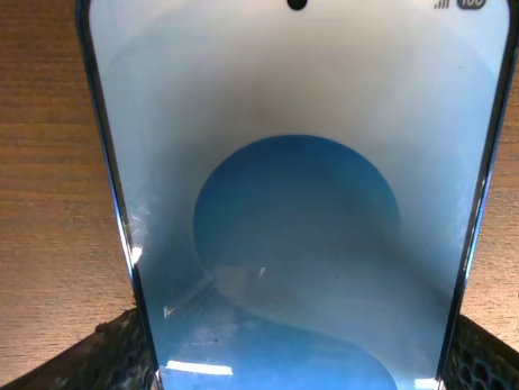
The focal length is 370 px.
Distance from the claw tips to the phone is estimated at 5.7 cm.
